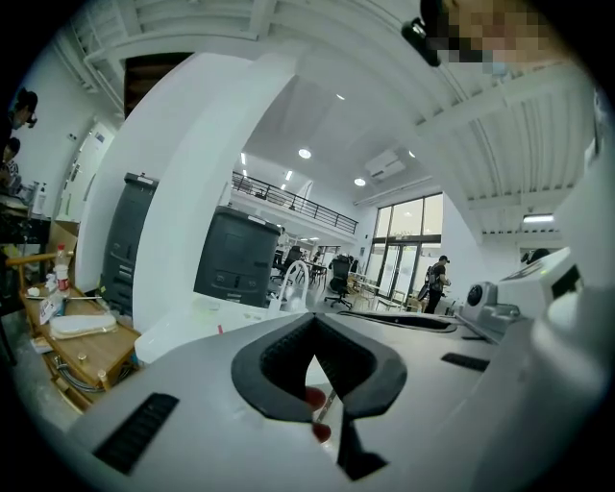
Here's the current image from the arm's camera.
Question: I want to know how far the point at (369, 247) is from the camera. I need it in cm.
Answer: Its depth is about 636.3cm.

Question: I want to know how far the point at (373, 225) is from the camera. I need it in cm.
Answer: Its depth is about 649.1cm.

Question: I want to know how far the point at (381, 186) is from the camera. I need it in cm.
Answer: Its depth is about 552.7cm.

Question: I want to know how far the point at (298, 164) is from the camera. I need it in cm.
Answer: Its depth is about 552.3cm.

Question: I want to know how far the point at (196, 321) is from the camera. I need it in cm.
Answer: Its depth is about 50.7cm.

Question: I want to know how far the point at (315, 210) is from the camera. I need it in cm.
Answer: Its depth is about 635.7cm.

